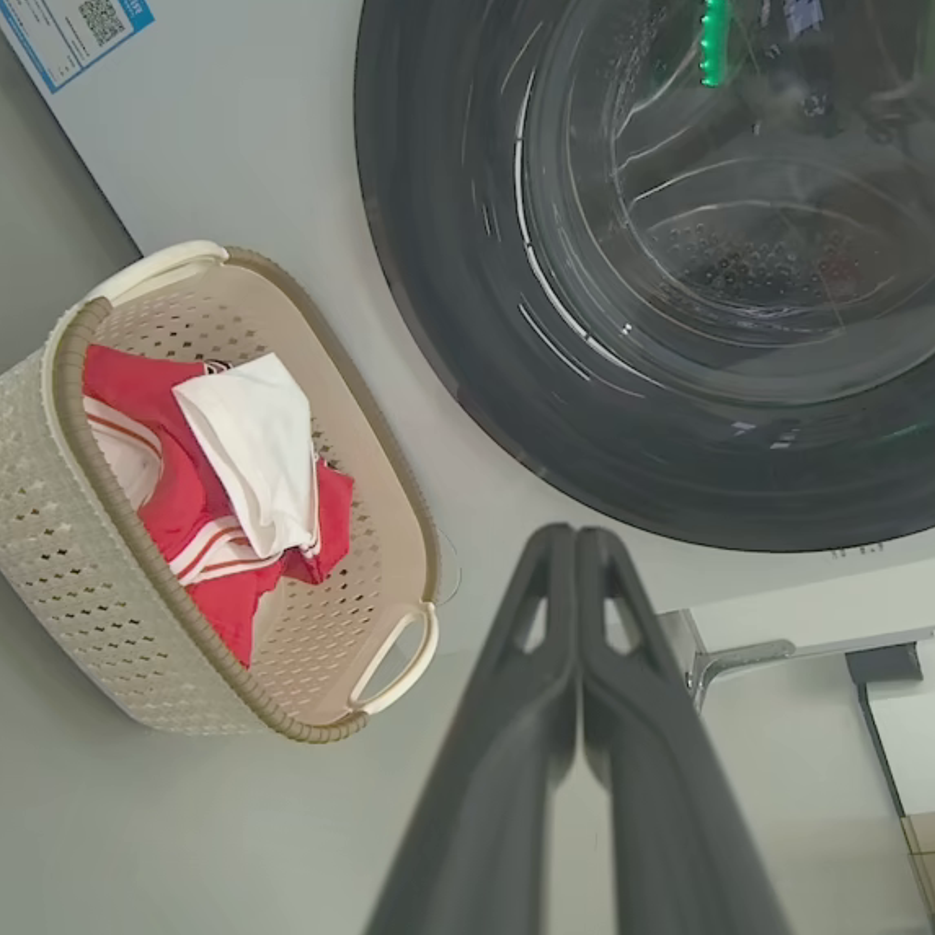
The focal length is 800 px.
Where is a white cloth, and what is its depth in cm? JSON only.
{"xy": [245, 405], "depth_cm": 48.5}
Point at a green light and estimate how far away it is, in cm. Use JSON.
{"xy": [717, 2], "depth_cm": 47.0}
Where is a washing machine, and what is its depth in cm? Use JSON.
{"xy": [877, 198], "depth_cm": 48.7}
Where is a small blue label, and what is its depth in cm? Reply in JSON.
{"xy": [72, 5], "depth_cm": 49.1}
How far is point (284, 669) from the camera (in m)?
0.563
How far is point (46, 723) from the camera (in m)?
0.493
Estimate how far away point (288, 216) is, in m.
0.531
